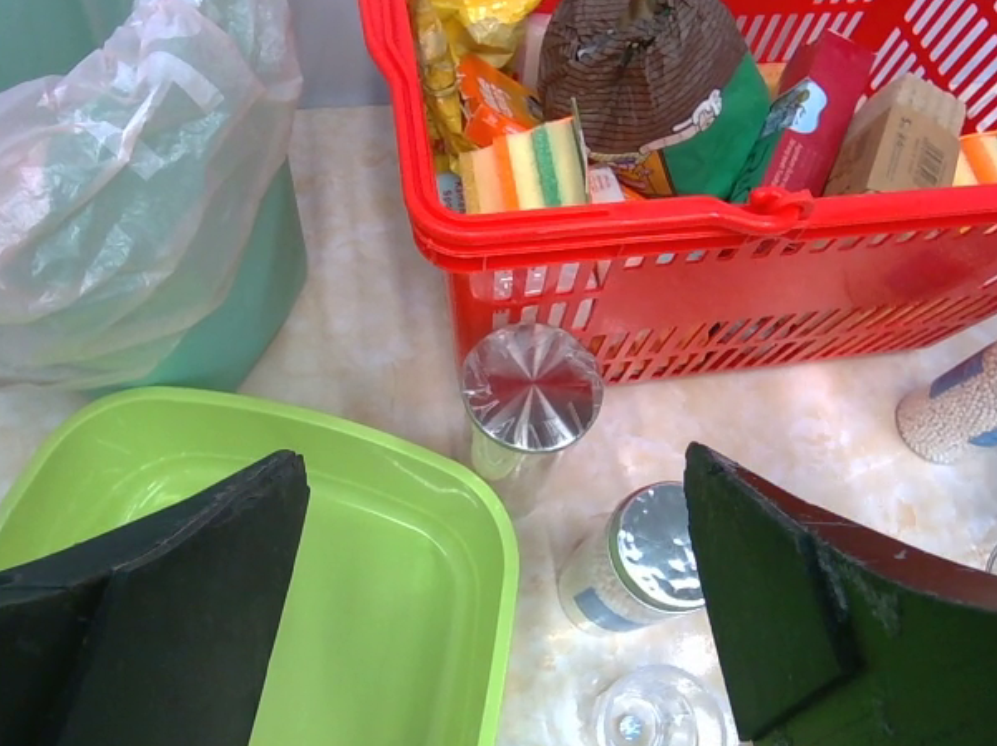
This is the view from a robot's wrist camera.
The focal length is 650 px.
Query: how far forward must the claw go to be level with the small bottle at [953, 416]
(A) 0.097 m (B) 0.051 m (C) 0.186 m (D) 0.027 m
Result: C
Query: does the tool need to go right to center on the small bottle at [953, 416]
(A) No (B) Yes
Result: B
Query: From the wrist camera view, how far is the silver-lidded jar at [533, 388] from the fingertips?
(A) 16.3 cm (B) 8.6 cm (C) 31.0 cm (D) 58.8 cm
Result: A
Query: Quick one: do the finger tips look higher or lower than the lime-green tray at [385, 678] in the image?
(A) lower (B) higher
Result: B
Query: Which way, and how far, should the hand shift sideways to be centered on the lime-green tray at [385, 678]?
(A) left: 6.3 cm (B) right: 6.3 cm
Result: A
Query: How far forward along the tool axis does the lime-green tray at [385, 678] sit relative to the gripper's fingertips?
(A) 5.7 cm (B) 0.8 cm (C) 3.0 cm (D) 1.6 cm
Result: C
